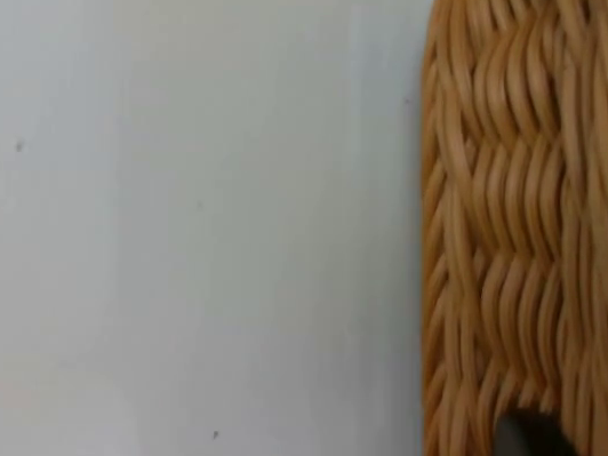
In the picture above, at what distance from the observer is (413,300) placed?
0.180 m

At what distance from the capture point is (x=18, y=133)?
0.433ft

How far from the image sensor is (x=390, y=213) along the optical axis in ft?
0.579

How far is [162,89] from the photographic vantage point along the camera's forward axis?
14.5cm

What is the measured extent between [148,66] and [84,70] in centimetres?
1.2

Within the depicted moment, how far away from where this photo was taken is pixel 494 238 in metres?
0.145

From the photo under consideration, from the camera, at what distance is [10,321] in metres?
0.130

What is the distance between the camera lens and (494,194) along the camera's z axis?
143 millimetres

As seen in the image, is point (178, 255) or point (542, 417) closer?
point (542, 417)

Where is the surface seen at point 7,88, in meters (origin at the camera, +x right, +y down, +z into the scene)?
(-0.054, -0.025, 0.131)

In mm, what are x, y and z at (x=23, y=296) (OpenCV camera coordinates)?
(-52, 13, 131)

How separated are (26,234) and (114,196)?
0.018 metres

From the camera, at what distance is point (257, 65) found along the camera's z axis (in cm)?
15.7

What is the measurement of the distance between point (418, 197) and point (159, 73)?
0.240ft

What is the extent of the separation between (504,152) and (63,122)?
0.285 feet

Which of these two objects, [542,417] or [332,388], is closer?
[542,417]
